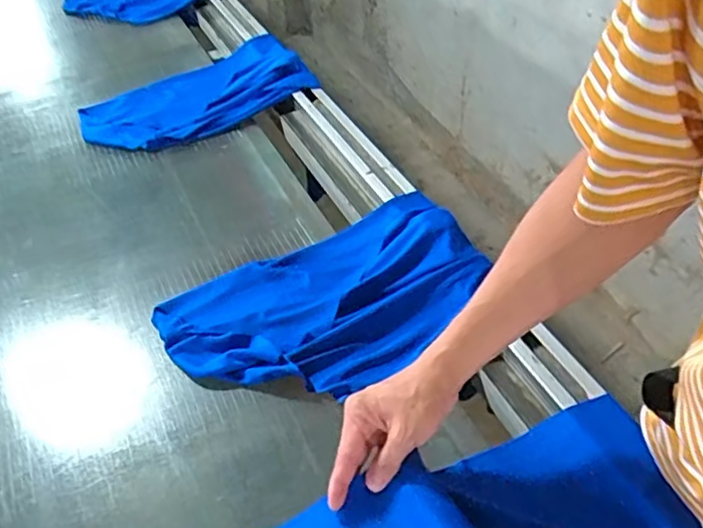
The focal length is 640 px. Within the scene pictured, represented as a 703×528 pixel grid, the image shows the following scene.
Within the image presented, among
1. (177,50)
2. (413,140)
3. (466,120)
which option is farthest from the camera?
(413,140)

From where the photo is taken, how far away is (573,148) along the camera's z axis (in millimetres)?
1646

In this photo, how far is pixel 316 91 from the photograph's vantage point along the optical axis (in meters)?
1.073

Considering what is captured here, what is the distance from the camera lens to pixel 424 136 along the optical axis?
2.228 meters

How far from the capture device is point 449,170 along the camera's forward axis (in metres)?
2.127

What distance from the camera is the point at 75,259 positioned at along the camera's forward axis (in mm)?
858

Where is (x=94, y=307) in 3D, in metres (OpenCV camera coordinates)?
(-0.330, 0.055, 0.799)

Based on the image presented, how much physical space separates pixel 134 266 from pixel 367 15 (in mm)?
1721

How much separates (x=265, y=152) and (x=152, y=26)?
50.7 centimetres

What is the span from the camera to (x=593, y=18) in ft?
4.794

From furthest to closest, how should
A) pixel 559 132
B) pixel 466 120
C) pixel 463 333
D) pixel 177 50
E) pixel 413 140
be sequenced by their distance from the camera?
pixel 413 140
pixel 466 120
pixel 559 132
pixel 177 50
pixel 463 333

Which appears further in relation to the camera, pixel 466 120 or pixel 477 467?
pixel 466 120

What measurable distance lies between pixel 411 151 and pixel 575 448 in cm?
172.8

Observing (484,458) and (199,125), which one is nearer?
(484,458)

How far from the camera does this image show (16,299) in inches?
31.81

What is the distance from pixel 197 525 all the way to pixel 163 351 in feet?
0.697

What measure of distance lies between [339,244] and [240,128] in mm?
332

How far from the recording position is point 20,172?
3.233 feet

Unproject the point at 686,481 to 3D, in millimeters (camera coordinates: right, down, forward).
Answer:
(271, 176, 543)

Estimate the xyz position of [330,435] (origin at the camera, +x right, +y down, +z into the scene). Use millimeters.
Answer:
(-22, 176, 657)

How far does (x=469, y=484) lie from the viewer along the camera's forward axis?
0.607 meters

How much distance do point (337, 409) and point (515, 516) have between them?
0.201 m

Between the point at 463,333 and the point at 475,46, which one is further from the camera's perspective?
the point at 475,46
